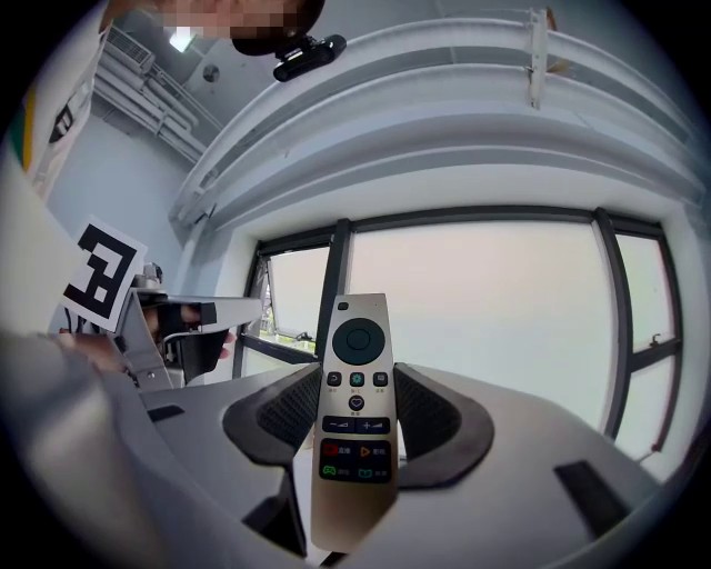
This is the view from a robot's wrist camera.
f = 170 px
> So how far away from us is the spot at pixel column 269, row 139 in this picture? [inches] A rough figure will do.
~26 inches.
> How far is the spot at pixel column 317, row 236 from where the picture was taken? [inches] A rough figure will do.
~45 inches.
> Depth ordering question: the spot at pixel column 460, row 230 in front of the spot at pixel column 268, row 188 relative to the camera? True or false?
True.
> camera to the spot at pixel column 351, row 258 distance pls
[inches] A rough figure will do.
~40 inches.
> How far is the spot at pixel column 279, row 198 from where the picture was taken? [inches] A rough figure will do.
~41 inches.
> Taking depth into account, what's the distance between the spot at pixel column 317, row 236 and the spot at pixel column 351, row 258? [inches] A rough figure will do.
~13 inches.
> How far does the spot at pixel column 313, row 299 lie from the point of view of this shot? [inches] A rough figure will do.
~49 inches.
